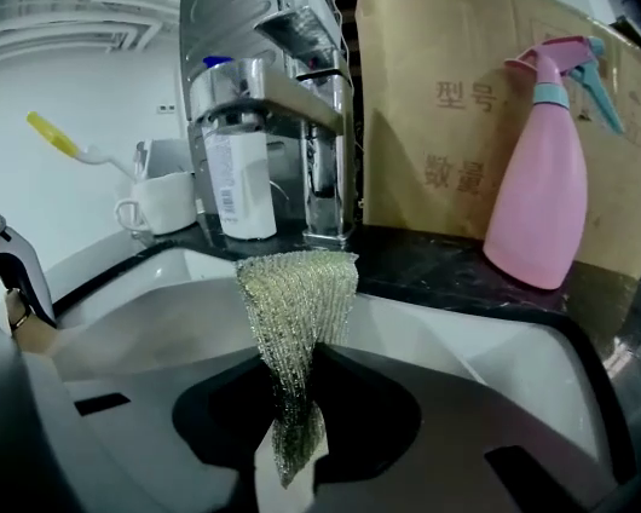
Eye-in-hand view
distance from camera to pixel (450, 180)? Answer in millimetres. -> 159 mm
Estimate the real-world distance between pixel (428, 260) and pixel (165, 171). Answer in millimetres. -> 2132 mm
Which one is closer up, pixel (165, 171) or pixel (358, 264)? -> pixel (358, 264)
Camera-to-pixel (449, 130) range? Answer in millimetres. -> 133 mm
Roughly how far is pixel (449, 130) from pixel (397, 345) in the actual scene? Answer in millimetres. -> 192 mm
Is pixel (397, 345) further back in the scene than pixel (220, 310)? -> no
